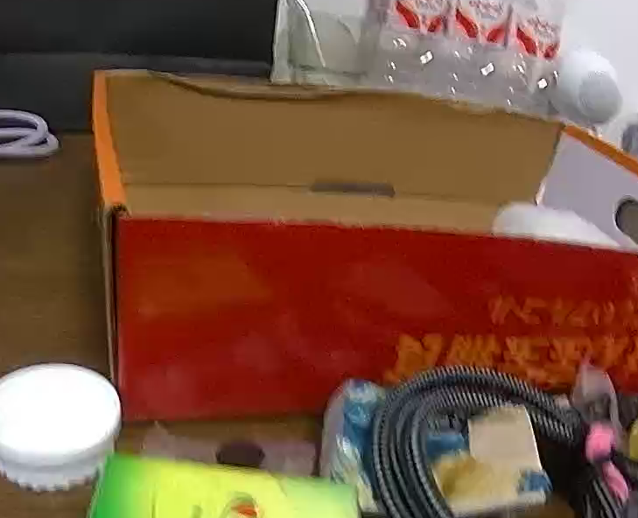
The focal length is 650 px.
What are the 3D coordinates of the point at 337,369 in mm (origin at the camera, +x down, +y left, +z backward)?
(34, -6, -205)

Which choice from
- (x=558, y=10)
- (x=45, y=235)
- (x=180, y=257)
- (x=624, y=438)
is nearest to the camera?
(x=180, y=257)

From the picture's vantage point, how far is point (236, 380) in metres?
0.195

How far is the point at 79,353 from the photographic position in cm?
22.5

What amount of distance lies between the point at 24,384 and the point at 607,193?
1.280ft

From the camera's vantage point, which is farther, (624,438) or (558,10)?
(558,10)

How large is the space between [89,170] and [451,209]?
0.790 feet

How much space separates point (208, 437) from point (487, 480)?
0.086 metres

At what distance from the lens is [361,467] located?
17.4 cm

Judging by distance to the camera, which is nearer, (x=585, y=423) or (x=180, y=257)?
(x=180, y=257)

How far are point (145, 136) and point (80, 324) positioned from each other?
164mm

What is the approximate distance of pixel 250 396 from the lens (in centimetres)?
20.0

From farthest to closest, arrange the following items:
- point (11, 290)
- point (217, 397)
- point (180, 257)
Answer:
point (11, 290), point (217, 397), point (180, 257)

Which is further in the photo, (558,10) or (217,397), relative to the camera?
(558,10)

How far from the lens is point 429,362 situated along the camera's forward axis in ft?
0.707

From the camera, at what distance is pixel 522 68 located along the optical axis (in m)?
0.618

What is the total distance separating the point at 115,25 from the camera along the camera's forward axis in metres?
0.475

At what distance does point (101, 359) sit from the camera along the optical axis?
8.82 inches

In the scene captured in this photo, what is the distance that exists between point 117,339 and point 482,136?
1.104 ft

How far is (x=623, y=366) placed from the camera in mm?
251

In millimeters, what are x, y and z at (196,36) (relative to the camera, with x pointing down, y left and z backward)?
(-179, 88, -494)

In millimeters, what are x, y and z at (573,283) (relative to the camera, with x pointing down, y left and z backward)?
(5, -89, -217)

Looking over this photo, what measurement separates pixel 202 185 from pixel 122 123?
63mm
